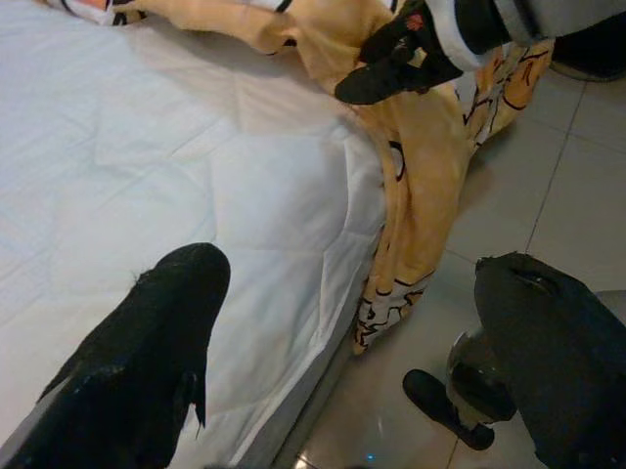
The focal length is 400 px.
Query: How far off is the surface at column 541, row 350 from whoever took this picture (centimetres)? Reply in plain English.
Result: From where the picture was taken, the surface at column 541, row 350 is about 7.5 centimetres away.
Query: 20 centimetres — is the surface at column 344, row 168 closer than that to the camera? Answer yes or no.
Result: No.
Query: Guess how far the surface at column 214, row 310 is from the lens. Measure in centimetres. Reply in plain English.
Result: The surface at column 214, row 310 is at a depth of 9.4 centimetres.
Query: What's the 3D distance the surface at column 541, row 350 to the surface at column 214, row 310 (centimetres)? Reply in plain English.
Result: The direct distance between the surface at column 541, row 350 and the surface at column 214, row 310 works out to 6.9 centimetres.
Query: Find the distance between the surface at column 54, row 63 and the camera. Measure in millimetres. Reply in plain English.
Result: The camera sees the surface at column 54, row 63 at a depth of 383 millimetres.
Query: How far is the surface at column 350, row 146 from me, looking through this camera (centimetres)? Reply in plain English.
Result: The surface at column 350, row 146 is at a depth of 36.5 centimetres.
